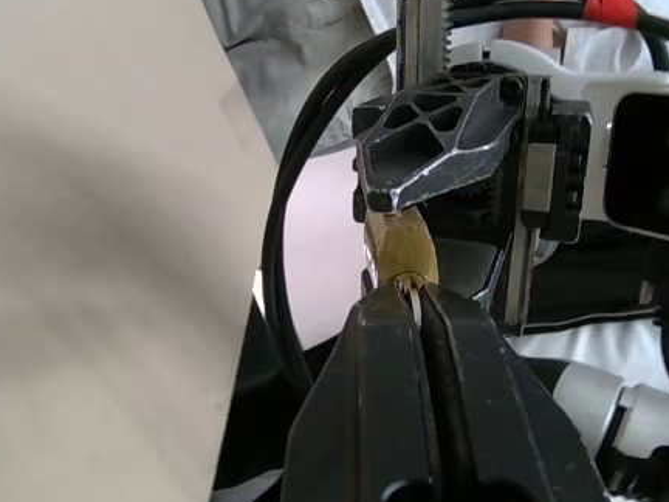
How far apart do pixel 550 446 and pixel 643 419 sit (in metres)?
0.303

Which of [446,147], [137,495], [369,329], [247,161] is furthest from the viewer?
[247,161]

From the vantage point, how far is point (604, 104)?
6.66 inches

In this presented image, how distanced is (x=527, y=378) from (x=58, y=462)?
0.173m

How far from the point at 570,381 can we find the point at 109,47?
13.04 inches

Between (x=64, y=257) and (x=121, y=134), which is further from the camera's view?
(x=121, y=134)

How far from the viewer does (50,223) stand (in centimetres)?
24.1

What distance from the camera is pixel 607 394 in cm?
33.8

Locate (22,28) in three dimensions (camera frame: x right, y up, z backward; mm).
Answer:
(-136, 97, -271)

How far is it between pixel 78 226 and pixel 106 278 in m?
0.024

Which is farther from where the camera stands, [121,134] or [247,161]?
[247,161]

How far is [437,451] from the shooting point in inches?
2.44

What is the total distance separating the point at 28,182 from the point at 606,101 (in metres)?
0.205

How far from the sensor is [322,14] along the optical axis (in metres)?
0.834

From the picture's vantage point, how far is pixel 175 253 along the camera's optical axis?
0.348 metres

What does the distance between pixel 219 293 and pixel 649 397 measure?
26.0 cm

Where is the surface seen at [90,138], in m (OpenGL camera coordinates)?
(-0.117, 0.054, -0.298)

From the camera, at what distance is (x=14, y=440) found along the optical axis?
181mm

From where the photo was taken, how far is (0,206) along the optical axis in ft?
0.706

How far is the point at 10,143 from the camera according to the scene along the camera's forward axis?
236 mm

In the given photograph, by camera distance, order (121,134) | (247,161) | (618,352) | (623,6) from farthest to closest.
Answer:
1. (618,352)
2. (247,161)
3. (121,134)
4. (623,6)

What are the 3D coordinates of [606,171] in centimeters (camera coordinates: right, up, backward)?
(7.8, 2.3, -17.2)

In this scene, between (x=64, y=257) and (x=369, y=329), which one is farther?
(x=64, y=257)
